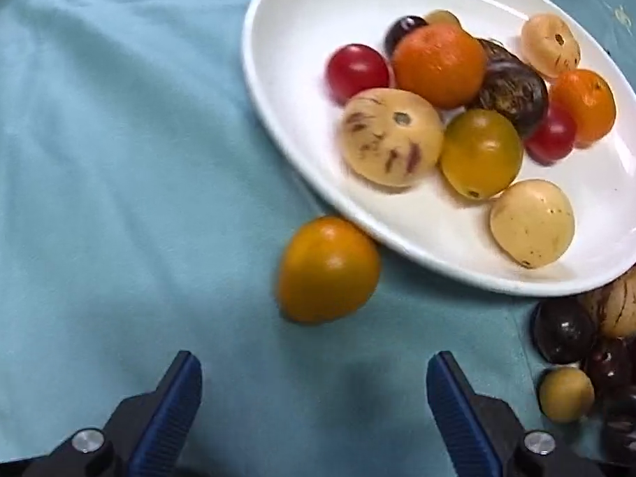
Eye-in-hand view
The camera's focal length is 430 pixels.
To centre the dark fruit at (x=562, y=331) by trimming the frame, which side should I trim, left or right? Left.
Would the orange tomato-like fruit at (x=330, y=271) have to shift right in the image to move horizontally toward the dark fruit at (x=562, y=331)? Yes.
